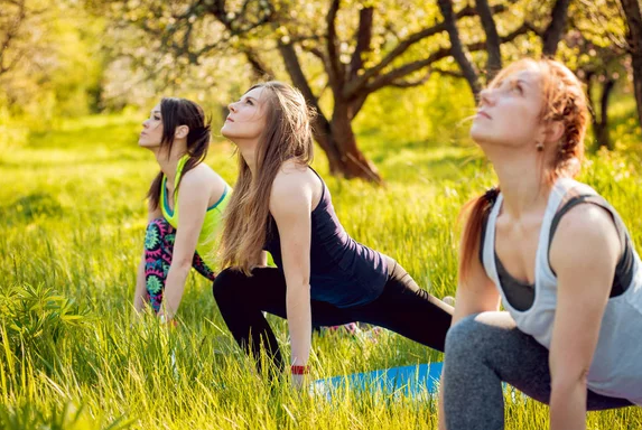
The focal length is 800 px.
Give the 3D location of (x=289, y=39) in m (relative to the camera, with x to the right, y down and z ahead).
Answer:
(-0.37, -2.06, 9.37)

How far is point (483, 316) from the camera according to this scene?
2108mm

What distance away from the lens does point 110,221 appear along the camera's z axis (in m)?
8.40

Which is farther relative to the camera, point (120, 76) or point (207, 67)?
point (120, 76)

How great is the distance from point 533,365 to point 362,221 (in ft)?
12.4

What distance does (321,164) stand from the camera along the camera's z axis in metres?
14.1

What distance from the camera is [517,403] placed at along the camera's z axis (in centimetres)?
265

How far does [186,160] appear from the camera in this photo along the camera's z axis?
4.04m

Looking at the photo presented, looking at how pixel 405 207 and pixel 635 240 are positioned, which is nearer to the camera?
pixel 635 240

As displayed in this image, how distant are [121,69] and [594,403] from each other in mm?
22940

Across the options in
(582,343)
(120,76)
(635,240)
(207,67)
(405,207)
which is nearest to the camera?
(582,343)

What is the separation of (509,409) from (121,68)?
21.9m

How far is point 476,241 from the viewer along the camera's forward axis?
220 centimetres

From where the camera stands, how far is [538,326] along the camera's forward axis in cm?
201

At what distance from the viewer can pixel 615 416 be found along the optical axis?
2.59 meters

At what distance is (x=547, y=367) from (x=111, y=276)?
331 centimetres

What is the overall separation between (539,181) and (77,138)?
29.8m

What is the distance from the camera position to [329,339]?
369 centimetres

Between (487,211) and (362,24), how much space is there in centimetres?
802

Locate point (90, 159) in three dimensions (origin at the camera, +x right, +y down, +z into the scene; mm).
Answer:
(-6016, -1445, 20728)

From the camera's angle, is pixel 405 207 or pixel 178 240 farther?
pixel 405 207

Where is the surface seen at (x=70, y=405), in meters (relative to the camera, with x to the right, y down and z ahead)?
(-0.55, 0.42, 1.73)

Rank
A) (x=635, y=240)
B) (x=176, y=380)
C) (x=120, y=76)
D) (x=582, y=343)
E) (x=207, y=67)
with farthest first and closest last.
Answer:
(x=120, y=76) > (x=207, y=67) > (x=635, y=240) > (x=176, y=380) > (x=582, y=343)
